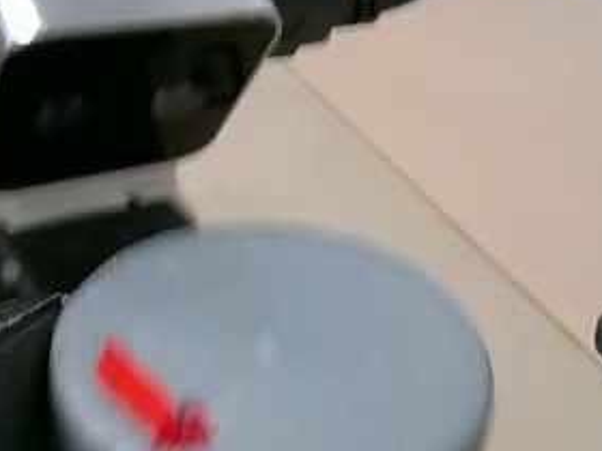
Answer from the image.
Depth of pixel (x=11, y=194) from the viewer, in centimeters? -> 13 centimeters or so.
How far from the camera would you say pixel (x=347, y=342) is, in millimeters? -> 89 millimeters or so.
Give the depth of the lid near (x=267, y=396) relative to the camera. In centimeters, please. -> 8 centimeters.
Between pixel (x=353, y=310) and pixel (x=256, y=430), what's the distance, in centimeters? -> Around 2 centimeters.
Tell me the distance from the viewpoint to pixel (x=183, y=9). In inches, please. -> 4 inches or so.
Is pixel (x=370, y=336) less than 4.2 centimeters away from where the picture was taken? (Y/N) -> N
